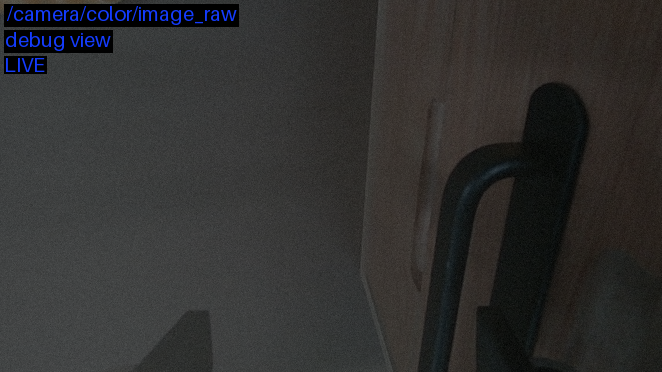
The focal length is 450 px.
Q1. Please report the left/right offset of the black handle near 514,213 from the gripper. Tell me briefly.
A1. For the black handle near 514,213: 6.4 cm right.

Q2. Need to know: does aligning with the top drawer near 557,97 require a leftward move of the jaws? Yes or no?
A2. no

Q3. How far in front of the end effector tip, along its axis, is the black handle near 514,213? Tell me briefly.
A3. Roughly 0.7 cm.

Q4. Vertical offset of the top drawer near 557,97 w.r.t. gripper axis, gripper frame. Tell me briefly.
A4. A correction of 7.2 cm up.

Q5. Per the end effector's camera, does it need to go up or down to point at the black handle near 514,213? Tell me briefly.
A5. In the picture, up.

